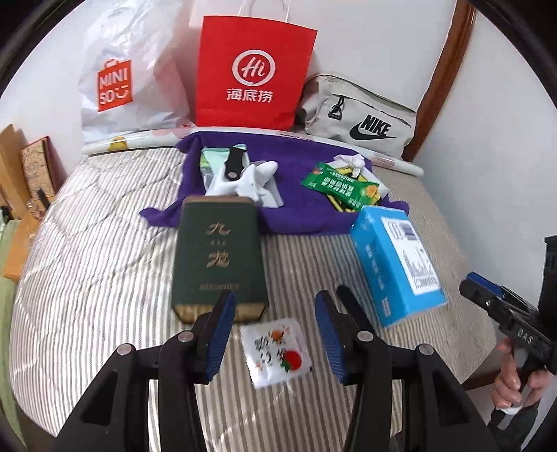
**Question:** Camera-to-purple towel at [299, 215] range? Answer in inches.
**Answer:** 10.5

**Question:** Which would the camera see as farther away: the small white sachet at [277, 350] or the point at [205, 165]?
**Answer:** point at [205, 165]

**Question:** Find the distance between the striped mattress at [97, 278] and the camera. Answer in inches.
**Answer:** 7.5

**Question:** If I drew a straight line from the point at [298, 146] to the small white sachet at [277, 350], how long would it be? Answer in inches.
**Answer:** 14.4

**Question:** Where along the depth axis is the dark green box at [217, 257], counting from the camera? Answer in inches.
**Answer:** 6.9

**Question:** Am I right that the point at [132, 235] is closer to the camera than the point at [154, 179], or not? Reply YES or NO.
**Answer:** YES

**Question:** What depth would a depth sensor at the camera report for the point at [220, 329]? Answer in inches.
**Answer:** 3.5

